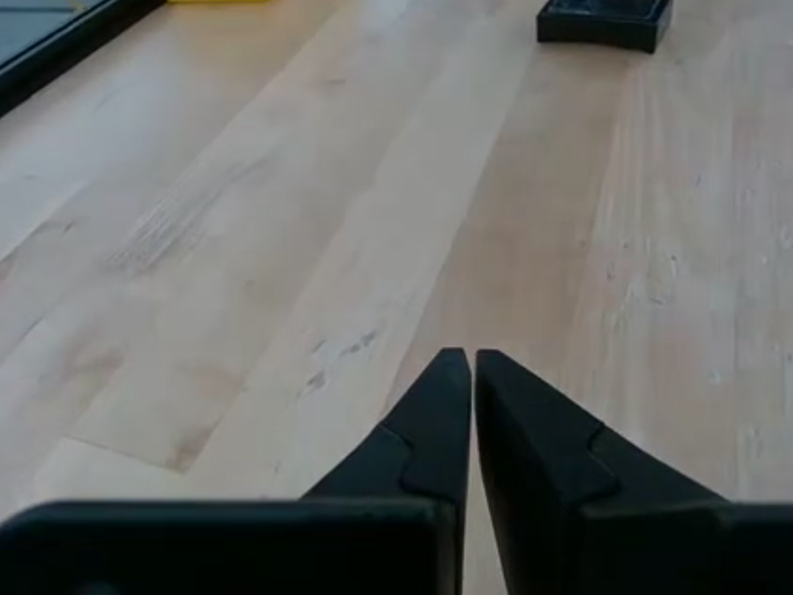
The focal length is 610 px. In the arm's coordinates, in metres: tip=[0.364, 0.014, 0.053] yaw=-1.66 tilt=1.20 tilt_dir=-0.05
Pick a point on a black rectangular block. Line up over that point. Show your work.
Black rectangular block: pixel (606, 17)
Where the gripper would land: (480, 523)
Error right in the image: about 0.083 m
Error up in the image: about 0.237 m
Image right, in the arm's axes = (cos(yaw), sin(yaw)) = (cos(-1.66), sin(-1.66)) = (-0.089, -0.996)
Image up, in the arm's axes = (-sin(yaw), cos(yaw)) = (0.996, -0.089)
Move = error right * image right + error up * image up = 0.083 * (-0.089, -0.996) + 0.237 * (0.996, -0.089) = (0.229, -0.104) m
Goal = tip + move = (0.364, 0.014) + (0.229, -0.104) = (0.593, -0.090) m
Distance to move = sqrt(0.229^2 + (-0.104)^2) = 0.252 m
Lined up to begin with (within 0.02 m)? 0.252 >= 0.02, so no
